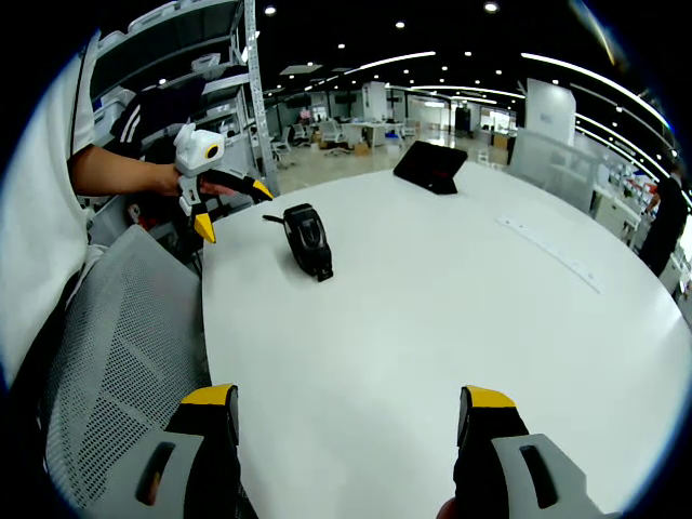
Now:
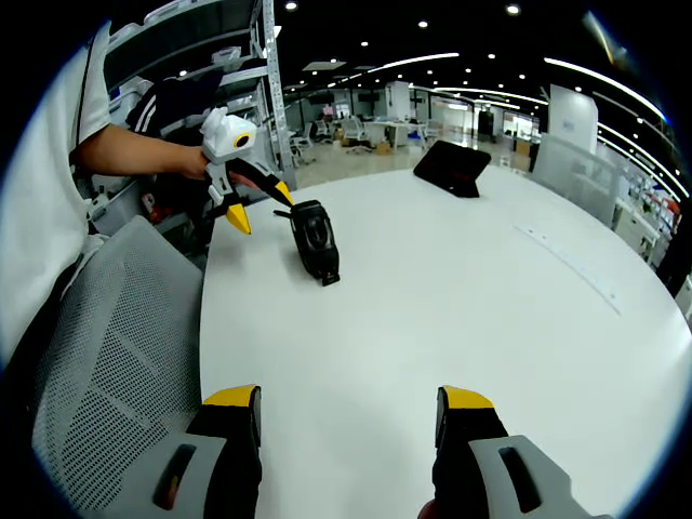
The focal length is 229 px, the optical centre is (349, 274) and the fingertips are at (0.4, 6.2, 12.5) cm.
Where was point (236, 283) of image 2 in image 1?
[232, 286]
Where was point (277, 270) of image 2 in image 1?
[272, 270]
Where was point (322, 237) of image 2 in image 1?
[316, 237]
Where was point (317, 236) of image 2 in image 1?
[311, 236]
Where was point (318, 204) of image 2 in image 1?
[310, 208]
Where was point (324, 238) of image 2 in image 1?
[318, 238]
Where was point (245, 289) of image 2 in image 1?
[242, 290]
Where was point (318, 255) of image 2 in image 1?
[312, 254]
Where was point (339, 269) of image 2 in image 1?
[332, 265]
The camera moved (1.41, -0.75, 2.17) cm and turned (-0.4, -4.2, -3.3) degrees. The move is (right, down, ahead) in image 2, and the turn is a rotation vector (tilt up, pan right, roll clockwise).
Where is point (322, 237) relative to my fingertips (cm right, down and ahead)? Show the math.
Same point in image 1: (316, 237)
Lens distortion: small
Corrected for the turn = (316, 237) rotated by (0.4, 4.2, 3.3) degrees = (335, 234)
Disparity in x = 335 - 322 = 13 px
Pixels from centre = 335 - 349 = -14 px
Depth = (focal length * move right - pixels from centre * move ahead) / disparity = (229 * 1.41 - (-14) * 2.17) / 13 = (322.89 - (-30.38)) / 13 = 353.27 / 13 = 27.2 cm
Right of the camera = (x - centre x) * depth / focal length = (322 - 349) * 27.2 / 229 = -3.2 cm
Down from the camera = (y - centre y) * depth / focal length = (237 - 274) * 27.2 / 229 = -4.4 cm
Offset = (right, down, depth) - fingertips = (-3.2, -4.4, 27.2) - (0.4, 6.2, 12.5) = (-3.6, -10.6, 14.7) cm
Between the fingers? no
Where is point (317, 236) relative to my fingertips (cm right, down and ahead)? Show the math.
Same point in image 1: (311, 236)
Lens distortion: small
Corrected for the turn = (311, 236) rotated by (0.4, 4.2, 3.3) degrees = (330, 233)
Disparity in x = 330 - 317 = 13 px
Pixels from centre = 330 - 349 = -19 px
Depth = (focal length * move right - pixels from centre * move ahead) / disparity = (229 * 1.41 - (-19) * 2.17) / 13 = (322.89 - (-41.23)) / 13 = 364.12 / 13 = 28.0 cm
Right of the camera ~ -4.1 cm
Down from the camera ~ -4.7 cm
Offset = (right, down, depth) - fingertips = (-4.1, -4.7, 28.0) - (0.4, 6.2, 12.5) = (-4.5, -10.9, 15.5) cm
Between the fingers? no
